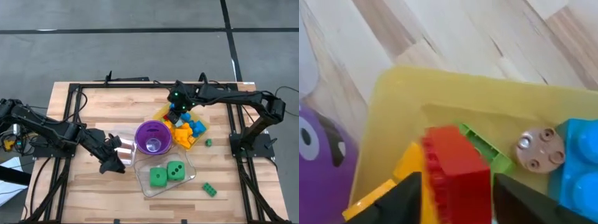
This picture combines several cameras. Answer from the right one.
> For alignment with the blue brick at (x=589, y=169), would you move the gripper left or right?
right
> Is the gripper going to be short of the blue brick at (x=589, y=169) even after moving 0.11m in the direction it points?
no
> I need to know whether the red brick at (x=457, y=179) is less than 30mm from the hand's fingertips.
yes
